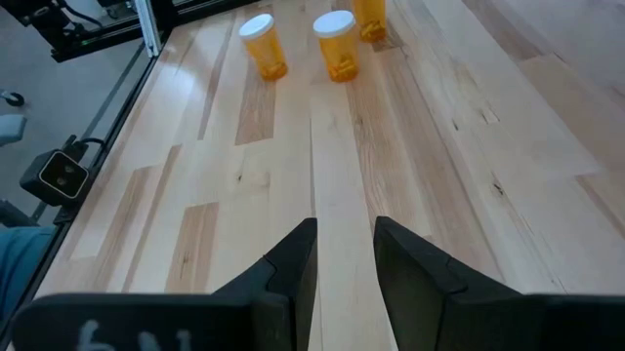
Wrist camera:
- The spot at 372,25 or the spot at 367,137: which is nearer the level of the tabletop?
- The spot at 367,137.
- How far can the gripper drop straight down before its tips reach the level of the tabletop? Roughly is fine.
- 13 cm.
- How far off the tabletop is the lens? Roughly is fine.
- 22 cm.
